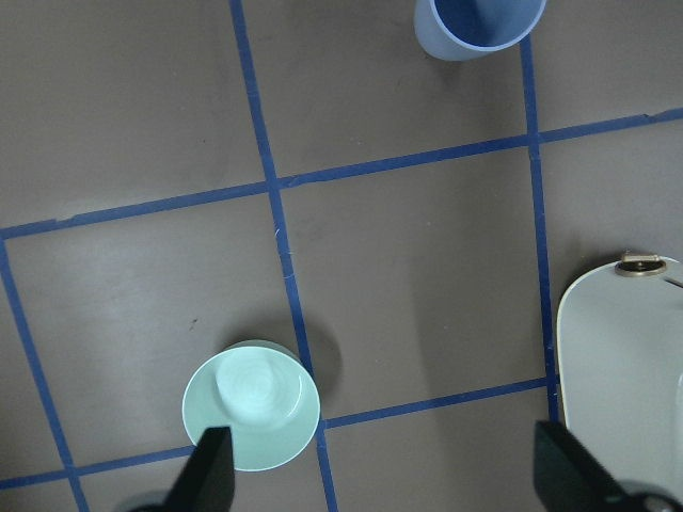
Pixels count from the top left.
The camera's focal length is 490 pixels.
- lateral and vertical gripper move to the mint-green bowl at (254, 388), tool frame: Left 9.8 centimeters, down 9.6 centimeters
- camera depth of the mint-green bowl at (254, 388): 46.9 centimeters
